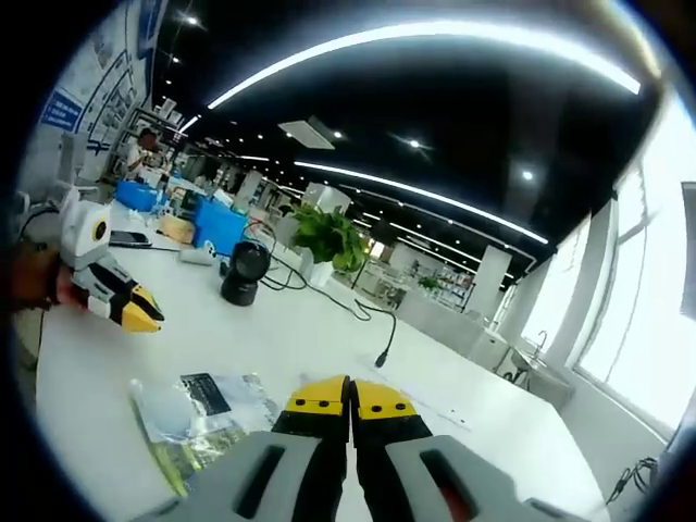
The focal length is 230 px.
Question: camera to point (368, 323) distance pls
Answer: Close to 0.75 meters.

Question: How distant is point (519, 157) from point (446, 241)?
Answer: It's about 3.08 meters.

Question: Let me check the distance from point (353, 320) to point (234, 414).
Answer: I'd say 0.55 meters.

Question: How far does point (493, 186) lie from the point of view of this shot?
Answer: 2.91 meters, roughly.

Question: Point (446, 241) vs point (519, 157): is the first one farther from the camera? Reply YES or NO.
Answer: YES

Question: How far is point (353, 320) from me, looking through this camera?
Answer: 0.71 meters from the camera.

Question: Guess how far point (234, 414) is from the lens.
Answer: Roughly 0.17 meters.

